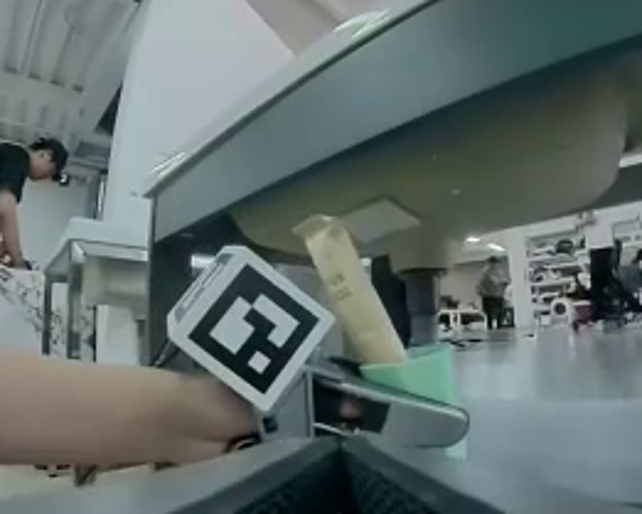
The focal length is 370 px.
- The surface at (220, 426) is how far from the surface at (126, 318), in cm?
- Just about 99 cm.
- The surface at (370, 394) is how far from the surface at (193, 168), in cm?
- Just about 34 cm.
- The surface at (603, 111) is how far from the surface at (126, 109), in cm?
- Just about 189 cm.
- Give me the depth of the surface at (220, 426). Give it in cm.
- I'd say 20 cm.
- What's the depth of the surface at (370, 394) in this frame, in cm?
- The camera is 21 cm from the surface at (370, 394).
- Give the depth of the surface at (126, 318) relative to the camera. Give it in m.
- The depth is 1.04 m.
